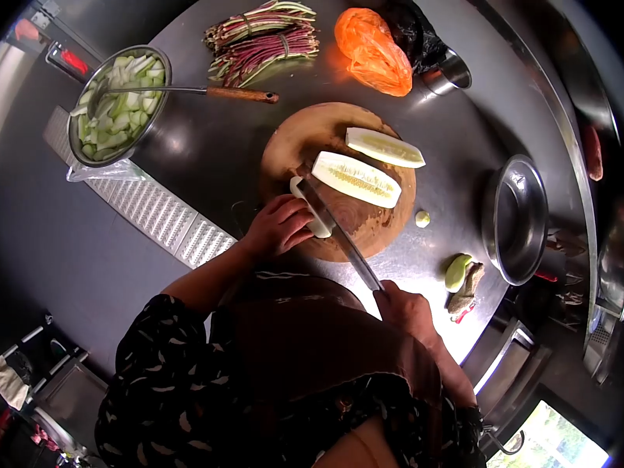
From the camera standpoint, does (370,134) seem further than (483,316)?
No

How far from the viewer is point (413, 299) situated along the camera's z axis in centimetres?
31.4

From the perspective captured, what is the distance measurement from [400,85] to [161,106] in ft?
1.792

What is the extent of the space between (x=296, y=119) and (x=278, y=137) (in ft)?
0.163

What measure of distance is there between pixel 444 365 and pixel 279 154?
0.462 meters

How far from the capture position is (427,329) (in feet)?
1.009

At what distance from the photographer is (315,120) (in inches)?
17.17

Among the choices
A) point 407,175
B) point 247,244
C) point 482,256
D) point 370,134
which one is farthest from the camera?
point 482,256

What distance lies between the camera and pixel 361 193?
1.442 feet

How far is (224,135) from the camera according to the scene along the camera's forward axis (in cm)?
45.6

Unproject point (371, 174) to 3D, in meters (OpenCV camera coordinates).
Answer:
(0.113, -0.115, 0.439)

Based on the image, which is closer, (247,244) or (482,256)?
(247,244)

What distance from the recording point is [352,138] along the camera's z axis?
0.432 meters

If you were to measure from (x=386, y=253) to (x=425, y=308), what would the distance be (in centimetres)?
23.8

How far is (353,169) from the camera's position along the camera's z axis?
0.433 metres

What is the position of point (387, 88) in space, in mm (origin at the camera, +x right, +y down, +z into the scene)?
(189, -365, 498)

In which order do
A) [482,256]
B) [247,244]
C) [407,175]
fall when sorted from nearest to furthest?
1. [247,244]
2. [407,175]
3. [482,256]

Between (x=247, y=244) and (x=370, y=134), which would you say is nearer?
(x=247, y=244)

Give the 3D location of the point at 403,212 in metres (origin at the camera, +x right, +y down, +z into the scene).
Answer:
(0.201, -0.049, 0.500)

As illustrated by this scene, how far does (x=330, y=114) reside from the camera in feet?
1.444

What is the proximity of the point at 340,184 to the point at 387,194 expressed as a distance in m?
0.096

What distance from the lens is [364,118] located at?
17.99 inches

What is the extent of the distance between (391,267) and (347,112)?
0.369 meters
